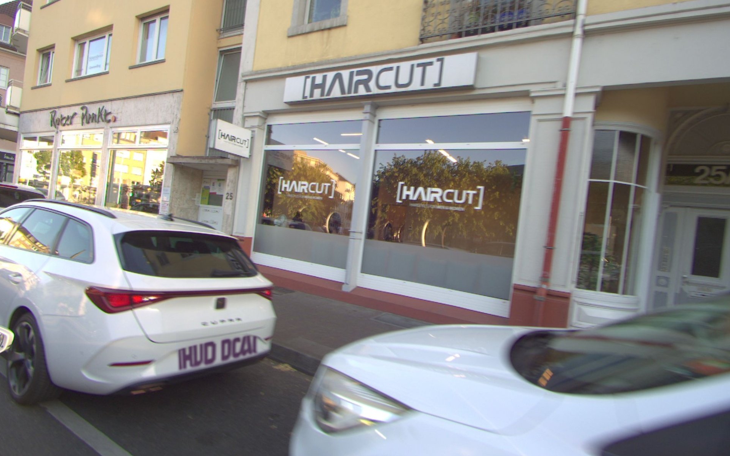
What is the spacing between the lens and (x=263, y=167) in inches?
342

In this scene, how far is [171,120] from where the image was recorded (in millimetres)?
10235

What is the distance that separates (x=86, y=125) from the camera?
1269 centimetres

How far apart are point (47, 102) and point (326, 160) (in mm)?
11646

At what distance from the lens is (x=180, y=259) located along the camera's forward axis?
9.50 feet

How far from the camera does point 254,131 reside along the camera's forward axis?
862 centimetres

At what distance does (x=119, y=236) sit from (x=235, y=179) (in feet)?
20.5

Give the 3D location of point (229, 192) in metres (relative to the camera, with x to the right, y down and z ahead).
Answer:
(-3.19, -0.79, 8.85)

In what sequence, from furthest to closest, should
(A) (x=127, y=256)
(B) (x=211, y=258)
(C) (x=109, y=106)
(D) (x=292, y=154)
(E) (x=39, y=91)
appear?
(E) (x=39, y=91), (C) (x=109, y=106), (D) (x=292, y=154), (B) (x=211, y=258), (A) (x=127, y=256)

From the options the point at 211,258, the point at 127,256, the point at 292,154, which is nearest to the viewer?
the point at 127,256

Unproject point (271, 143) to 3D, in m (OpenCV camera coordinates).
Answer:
(-2.22, -1.91, 8.92)

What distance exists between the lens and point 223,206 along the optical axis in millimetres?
10255

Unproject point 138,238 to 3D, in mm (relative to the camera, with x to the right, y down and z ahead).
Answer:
(-1710, 77, 2833)

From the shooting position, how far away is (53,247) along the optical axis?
9.47 feet

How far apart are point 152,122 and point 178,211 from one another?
262 cm

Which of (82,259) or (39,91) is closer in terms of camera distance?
(82,259)

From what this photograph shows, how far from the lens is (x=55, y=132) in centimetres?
1390

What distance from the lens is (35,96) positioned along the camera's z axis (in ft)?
49.4

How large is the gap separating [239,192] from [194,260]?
19.8ft

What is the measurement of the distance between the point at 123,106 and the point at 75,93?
3.38 meters

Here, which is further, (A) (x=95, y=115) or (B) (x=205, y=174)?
(A) (x=95, y=115)

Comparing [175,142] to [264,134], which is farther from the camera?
[175,142]

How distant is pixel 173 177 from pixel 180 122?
1.42 metres
